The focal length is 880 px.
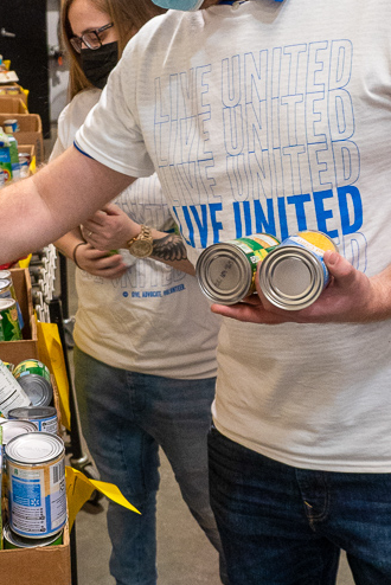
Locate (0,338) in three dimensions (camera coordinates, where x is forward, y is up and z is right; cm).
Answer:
(194, -10, -43)

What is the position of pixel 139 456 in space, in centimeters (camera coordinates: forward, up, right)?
(218, -41, -14)

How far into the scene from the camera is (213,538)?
2.20 m

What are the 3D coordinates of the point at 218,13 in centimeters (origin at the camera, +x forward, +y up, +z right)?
(136, 43, 4)

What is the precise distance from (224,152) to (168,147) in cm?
11

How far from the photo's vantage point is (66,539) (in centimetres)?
116

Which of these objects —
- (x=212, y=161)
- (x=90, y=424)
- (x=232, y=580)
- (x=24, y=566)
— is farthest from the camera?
(x=90, y=424)

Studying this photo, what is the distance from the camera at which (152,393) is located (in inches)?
79.9

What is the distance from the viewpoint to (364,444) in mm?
1363

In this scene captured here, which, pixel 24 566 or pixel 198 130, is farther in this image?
pixel 198 130

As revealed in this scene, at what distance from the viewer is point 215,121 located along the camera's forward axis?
1.34 meters

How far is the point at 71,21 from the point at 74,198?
648mm

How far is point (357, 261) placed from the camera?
129 centimetres

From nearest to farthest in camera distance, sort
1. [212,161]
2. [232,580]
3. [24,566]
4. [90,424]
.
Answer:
[24,566] < [212,161] < [232,580] < [90,424]

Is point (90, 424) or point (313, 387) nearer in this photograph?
point (313, 387)

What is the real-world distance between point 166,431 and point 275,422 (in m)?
0.67

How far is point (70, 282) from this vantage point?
5981 mm

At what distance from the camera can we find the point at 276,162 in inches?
50.8

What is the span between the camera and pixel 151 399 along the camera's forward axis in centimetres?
204

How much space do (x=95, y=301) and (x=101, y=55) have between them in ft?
1.85

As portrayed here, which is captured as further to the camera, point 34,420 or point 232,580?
point 232,580

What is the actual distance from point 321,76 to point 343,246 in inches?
9.6

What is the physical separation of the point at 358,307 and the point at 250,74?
41 centimetres
